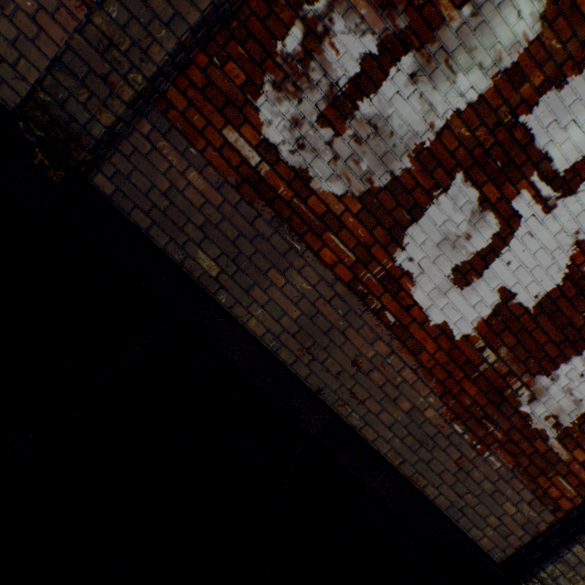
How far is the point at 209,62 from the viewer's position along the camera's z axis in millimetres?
1830

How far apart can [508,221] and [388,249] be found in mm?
866

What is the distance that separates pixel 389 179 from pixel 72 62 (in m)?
2.00

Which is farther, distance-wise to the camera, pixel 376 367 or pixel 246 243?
pixel 376 367

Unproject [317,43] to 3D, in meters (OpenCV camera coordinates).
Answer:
(0.16, -1.55, 1.82)

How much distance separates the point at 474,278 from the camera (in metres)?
2.13

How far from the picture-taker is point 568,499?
253 cm

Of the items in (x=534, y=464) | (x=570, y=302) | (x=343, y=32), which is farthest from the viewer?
(x=534, y=464)

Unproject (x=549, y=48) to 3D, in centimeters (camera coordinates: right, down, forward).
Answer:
(163, -155, 186)

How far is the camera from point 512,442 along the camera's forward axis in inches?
94.7

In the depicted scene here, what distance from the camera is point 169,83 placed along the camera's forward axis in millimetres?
1848

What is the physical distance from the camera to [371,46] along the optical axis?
1833 millimetres

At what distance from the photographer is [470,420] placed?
2357 millimetres

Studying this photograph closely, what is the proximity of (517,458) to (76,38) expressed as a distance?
4.23 meters

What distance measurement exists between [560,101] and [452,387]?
2089mm

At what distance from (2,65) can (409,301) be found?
2961 mm

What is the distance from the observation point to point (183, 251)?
2.05 m

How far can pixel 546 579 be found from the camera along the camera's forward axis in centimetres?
245

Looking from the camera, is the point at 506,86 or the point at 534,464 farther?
the point at 534,464

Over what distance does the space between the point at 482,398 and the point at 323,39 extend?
279 cm

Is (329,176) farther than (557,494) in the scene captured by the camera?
No

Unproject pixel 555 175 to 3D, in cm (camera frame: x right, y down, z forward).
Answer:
(180, -80, 201)

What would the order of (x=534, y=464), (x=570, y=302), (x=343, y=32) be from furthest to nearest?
(x=534, y=464), (x=570, y=302), (x=343, y=32)
